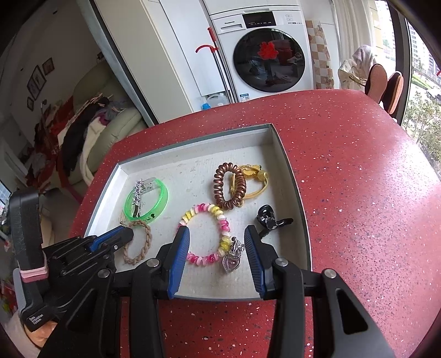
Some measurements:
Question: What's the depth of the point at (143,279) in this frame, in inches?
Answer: 2.5 inches

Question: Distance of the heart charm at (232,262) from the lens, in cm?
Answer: 15.0 centimetres

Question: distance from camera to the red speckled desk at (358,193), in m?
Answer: 0.150 metres

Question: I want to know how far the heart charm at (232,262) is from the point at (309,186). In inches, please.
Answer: 4.9 inches

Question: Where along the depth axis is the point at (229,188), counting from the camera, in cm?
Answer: 21.2 centimetres

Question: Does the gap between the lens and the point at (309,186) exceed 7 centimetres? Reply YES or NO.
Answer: YES

